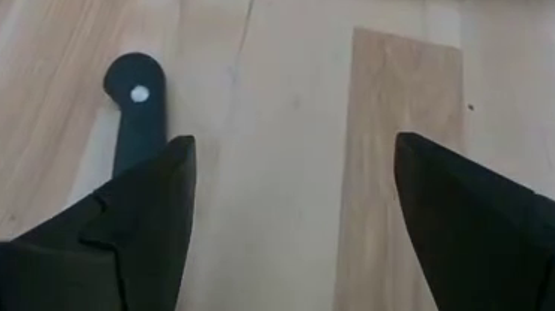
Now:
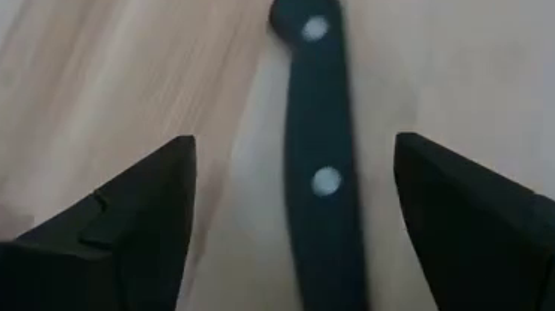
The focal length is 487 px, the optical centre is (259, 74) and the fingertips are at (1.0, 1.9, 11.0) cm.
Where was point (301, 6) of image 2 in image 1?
[131, 73]
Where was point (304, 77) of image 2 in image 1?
[129, 132]
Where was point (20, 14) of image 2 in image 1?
out of view
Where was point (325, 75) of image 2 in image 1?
[146, 130]
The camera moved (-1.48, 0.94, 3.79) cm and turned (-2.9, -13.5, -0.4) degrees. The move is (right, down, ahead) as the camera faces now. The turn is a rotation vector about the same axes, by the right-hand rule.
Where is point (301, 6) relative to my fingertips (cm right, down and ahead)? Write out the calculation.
Same point in image 1: (131, 73)
Lens distortion: small
With the camera's turn undone = (131, 73) rotated by (2.9, 13.5, 0.4) degrees = (249, 48)
Disparity in x = 249 - 301 = -52 px
Pixels from centre = 249 - 259 = -10 px
Depth = (focal length * move right - pixels from centre * move ahead) / disparity = (487 * (-1.48) - (-10) * 3.79) / (-52) = (-720.76 - (-37.9)) / (-52) = -682.86 / (-52) = 13.1 cm
Right of the camera = (x - centre x) * depth / focal length = (301 - 259) * 13.1 / 487 = 1.1 cm
Down from the camera = (y - centre y) * depth / focal length = (6 - 74) * 13.1 / 487 = -1.8 cm
From the fingertips = (right, down, depth) - fingertips = (1.1, -1.8, 13.1) - (1.0, 1.9, 11.0) = (0.1, -3.7, 2.1) cm
Would the fingertips close on that exact spot? no
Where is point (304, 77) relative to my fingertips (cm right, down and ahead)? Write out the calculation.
Same point in image 1: (129, 132)
Lens distortion: small
With the camera's turn undone = (129, 132) rotated by (2.9, 13.5, 0.4) degrees = (247, 105)
Disparity in x = 247 - 304 = -57 px
Pixels from centre = 247 - 259 = -12 px
Depth = (focal length * move right - pixels from centre * move ahead) / disparity = (487 * (-1.48) - (-12) * 3.79) / (-57) = (-720.76 - (-45.48)) / (-57) = -675.28 / (-57) = 11.8 cm
Right of the camera = (x - centre x) * depth / focal length = (304 - 259) * 11.8 / 487 = 1.1 cm
Down from the camera = (y - centre y) * depth / focal length = (77 - 74) * 11.8 / 487 = 0.1 cm
From the fingertips = (right, down, depth) - fingertips = (1.1, 0.1, 11.8) - (1.0, 1.9, 11.0) = (0.1, -1.8, 0.8) cm
Would the fingertips close on that exact spot? no
